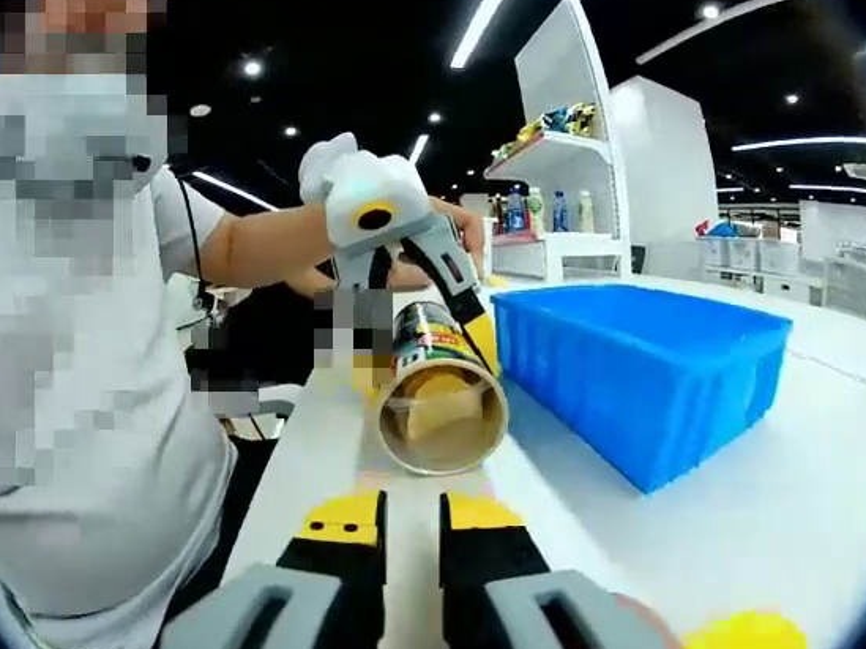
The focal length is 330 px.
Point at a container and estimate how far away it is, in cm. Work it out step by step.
Position in the image: (442, 408)
Endpoints: (373, 432), (479, 360)
Apparent size = √((479 - 373)² + (432 - 360)²) = 128 px
Physical size ≈ 6.4 cm
Distance from the camera = focal length · physical size / apparent size = 330 · 6.4 / 128 = 16.5 cm
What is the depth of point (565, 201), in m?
1.264
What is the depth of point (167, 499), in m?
0.154
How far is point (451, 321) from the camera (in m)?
0.268
